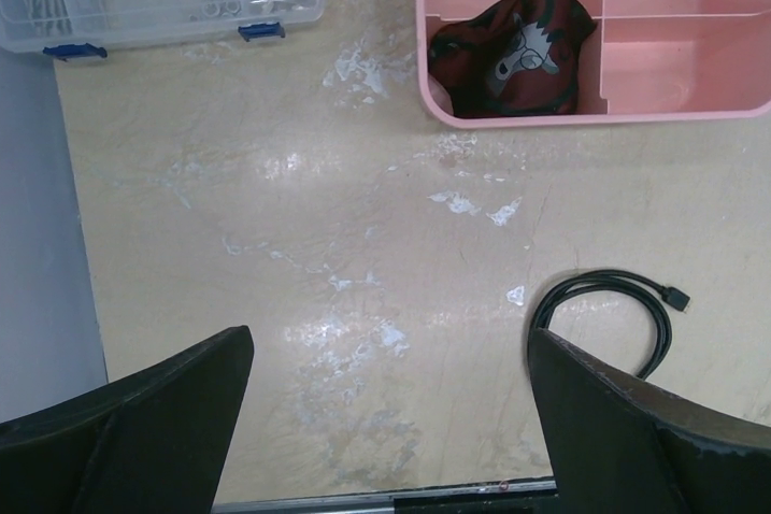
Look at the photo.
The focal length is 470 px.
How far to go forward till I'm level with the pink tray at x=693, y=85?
26.0 centimeters.

